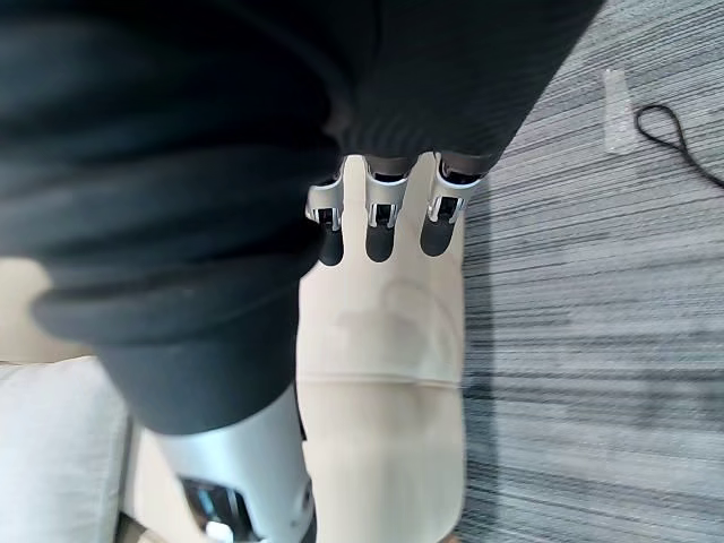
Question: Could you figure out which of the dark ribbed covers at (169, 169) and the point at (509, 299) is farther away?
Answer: The point at (509, 299) is further away.

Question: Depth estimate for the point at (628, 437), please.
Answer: About 45.6 cm.

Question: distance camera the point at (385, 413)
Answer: The camera is 34.9 cm from the point at (385, 413).

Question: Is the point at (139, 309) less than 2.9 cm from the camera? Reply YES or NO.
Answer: NO.

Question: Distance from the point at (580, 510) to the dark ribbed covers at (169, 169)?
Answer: About 63.4 cm.

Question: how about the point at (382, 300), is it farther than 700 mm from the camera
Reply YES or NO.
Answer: NO.

